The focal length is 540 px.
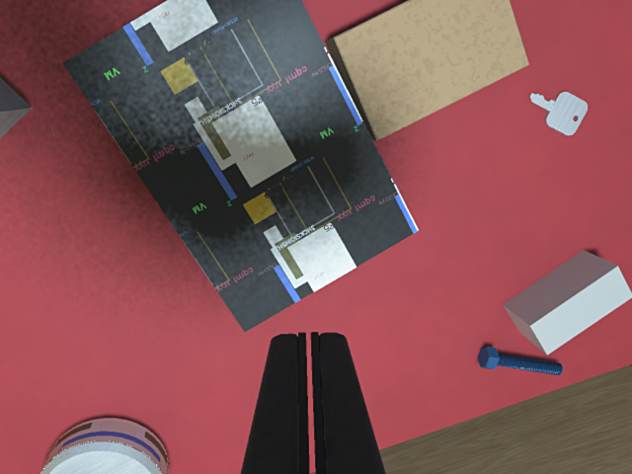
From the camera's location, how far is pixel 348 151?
1.054ft

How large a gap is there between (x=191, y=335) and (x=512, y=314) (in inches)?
9.20

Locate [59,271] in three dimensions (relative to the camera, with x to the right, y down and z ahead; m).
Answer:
(-0.167, 0.022, 0.346)

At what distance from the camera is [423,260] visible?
0.389m

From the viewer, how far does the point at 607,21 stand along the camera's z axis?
364 millimetres

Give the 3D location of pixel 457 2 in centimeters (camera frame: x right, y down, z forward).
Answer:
(8.2, -13.6, 31.6)

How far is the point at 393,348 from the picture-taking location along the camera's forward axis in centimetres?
40.4

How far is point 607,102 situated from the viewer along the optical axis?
1.247 feet

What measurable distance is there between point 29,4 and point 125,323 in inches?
8.02

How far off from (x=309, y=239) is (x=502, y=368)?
0.204m

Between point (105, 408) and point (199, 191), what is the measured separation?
7.14 inches

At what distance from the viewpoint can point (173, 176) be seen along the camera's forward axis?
12.09 inches

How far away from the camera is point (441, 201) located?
379mm

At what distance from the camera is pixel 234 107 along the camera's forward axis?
11.92 inches

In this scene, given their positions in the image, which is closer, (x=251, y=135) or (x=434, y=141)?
(x=251, y=135)
